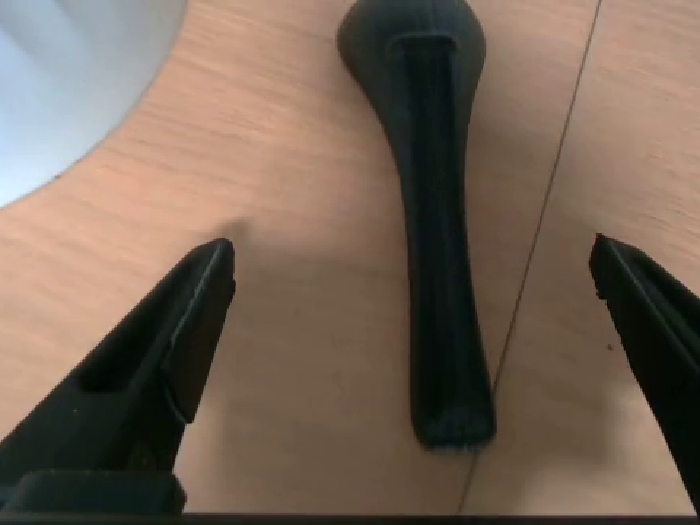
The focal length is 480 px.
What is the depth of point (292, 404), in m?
0.138
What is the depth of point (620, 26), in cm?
16.4
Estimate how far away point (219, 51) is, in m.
0.163
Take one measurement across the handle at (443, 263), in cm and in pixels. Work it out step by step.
Physical size ≈ 12.4 cm
Edge pixels: (428, 37), (456, 447)
Apparent size = √((456 − 428)² + (447 − 37)²) = 411 px
